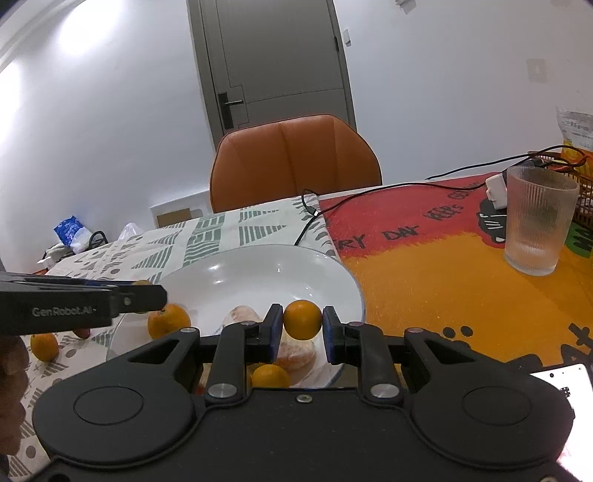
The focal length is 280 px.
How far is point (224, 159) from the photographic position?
0.705 m

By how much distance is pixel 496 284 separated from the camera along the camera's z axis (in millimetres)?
224

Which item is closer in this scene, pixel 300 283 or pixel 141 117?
pixel 300 283

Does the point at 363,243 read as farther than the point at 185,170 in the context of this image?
No

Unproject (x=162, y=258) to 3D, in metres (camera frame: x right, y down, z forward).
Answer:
(-0.219, 0.021, 0.390)

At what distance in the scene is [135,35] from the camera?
113.6cm

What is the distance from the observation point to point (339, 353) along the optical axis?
0.094 m

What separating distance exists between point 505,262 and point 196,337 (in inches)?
12.08

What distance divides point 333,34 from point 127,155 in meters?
1.524

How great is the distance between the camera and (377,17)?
0.885 meters

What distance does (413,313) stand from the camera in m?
0.221

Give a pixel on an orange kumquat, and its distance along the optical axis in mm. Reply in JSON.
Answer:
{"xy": [302, 320], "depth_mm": 127}

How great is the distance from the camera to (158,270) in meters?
0.355

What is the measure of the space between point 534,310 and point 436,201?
281 millimetres

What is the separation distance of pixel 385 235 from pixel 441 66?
2.332 ft

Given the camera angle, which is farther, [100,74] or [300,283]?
[100,74]

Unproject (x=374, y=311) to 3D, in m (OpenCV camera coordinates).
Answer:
(0.062, 0.058, 0.233)

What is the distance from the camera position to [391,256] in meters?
0.306
